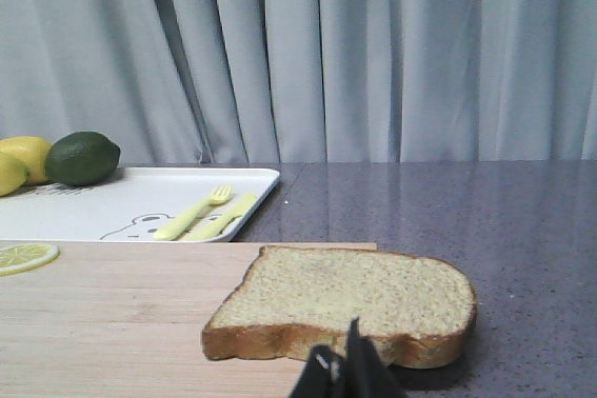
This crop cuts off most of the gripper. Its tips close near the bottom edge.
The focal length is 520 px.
What's the approach distance from the fingertips to the lemon located at (24, 257) (cm)? Answer: 27.2
Gripper needs to go left or right to reach the lemon located at (24, 257)? Answer: left
